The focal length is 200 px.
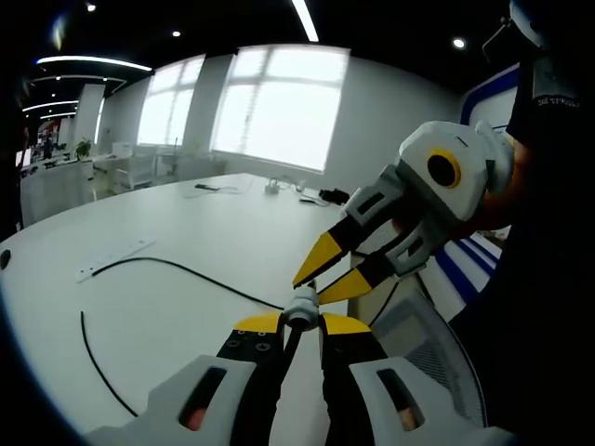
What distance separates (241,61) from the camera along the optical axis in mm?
2217

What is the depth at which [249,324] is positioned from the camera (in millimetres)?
91

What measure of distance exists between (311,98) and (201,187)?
1.872 metres

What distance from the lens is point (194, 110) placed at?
2.615 meters

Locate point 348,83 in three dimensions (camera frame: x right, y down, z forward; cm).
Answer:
(59.7, -178.5, 194.9)

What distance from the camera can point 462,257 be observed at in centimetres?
135.3

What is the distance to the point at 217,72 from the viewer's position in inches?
91.89

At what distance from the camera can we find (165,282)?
362 mm

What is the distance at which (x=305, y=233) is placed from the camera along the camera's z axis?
83.8 centimetres

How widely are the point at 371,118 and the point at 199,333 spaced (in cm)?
250.0

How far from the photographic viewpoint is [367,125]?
6.736 feet

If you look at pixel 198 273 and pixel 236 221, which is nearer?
pixel 198 273

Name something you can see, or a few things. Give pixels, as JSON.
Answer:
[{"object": "white cable gland", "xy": [299, 308]}]

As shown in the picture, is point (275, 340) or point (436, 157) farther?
point (436, 157)

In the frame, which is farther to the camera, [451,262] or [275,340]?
[451,262]

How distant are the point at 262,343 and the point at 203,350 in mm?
272

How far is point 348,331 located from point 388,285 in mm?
2303

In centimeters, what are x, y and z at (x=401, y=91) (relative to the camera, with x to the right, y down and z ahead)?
(124.4, -165.7, 178.4)
